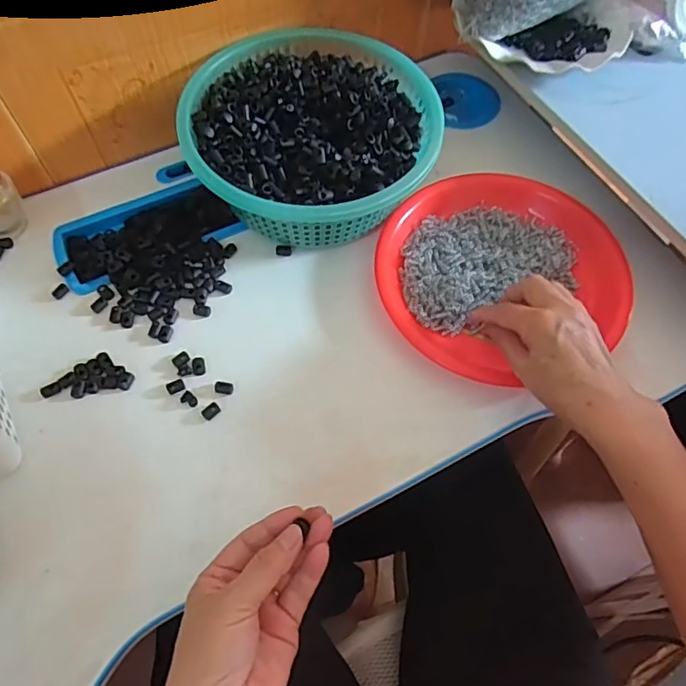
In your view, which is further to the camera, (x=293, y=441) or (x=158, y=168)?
(x=158, y=168)

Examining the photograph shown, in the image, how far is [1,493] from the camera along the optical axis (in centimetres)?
43.2

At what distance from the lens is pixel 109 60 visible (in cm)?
53.2

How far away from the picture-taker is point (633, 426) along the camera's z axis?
1.197ft

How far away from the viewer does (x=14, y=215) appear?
0.559 m

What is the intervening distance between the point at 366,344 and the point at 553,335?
0.540 feet

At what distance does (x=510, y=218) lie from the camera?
55.5 centimetres

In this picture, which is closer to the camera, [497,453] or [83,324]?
[83,324]

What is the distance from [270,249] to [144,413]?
19.8 centimetres

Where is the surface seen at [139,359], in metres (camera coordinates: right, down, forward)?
(-0.181, 0.015, 0.488)

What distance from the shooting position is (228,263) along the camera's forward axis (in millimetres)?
540

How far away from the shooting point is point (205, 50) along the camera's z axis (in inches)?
22.07

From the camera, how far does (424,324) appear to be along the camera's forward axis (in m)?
0.499

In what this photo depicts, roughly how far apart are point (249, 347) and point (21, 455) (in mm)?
203

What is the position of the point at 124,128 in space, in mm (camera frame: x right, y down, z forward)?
(-235, -230, 586)

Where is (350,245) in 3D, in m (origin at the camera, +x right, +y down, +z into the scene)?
(0.007, -0.096, 0.537)

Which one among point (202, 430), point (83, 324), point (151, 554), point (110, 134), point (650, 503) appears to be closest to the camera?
point (650, 503)

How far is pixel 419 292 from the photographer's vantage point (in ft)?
1.663

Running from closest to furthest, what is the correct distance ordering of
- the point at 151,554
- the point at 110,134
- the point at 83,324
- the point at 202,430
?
the point at 151,554
the point at 202,430
the point at 83,324
the point at 110,134

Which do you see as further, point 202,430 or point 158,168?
point 158,168

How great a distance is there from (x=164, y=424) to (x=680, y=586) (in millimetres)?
390

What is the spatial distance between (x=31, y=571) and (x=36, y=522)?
3.6 centimetres

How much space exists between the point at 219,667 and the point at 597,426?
279 millimetres
